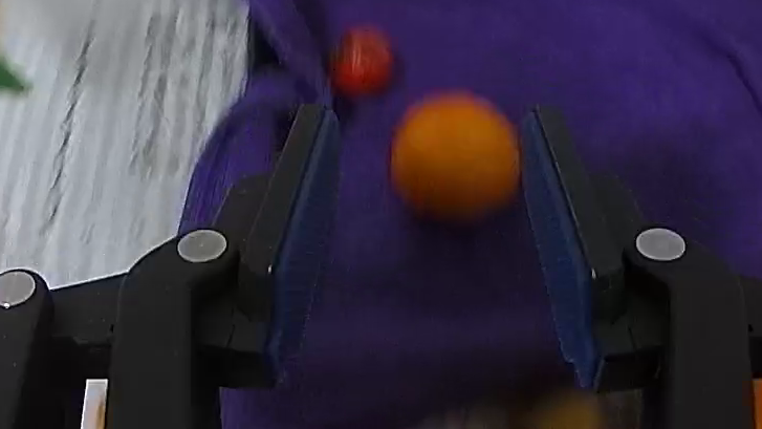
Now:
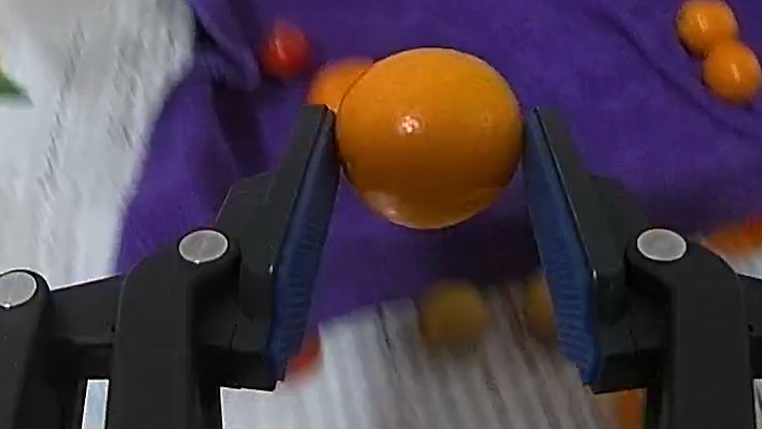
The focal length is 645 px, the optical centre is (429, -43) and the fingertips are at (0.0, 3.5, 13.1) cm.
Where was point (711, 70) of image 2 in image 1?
out of view
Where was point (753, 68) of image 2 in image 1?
out of view
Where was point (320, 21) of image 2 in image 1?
[400, 25]
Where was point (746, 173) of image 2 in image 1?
out of view
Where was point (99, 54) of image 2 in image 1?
[121, 34]
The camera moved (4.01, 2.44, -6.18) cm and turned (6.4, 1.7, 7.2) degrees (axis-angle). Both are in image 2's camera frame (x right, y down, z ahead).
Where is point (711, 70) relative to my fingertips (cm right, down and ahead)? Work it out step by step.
Same point in image 1: out of view, so can't triangulate
Estimated depth ≈ 31.0 cm
Right of the camera ≈ 14.7 cm
Down from the camera ≈ 5.9 cm
From the fingertips = (right, down, depth) - fingertips = (14.7, 5.9, 31.0) - (0.0, 3.5, 13.1) = (14.7, 2.4, 17.9) cm
If I closed now, would that point be between the fingertips? no
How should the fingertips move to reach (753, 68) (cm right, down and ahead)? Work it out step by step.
Same point in image 1: out of view, so can't triangulate
Estimated depth ≈ 30.1 cm
Right of the camera ≈ 16.8 cm
Down from the camera ≈ 5.7 cm
From the fingertips = (right, down, depth) - fingertips = (16.8, 5.7, 30.1) - (0.0, 3.5, 13.1) = (16.8, 2.2, 17.0) cm
If I closed now, would that point be between the fingertips? no
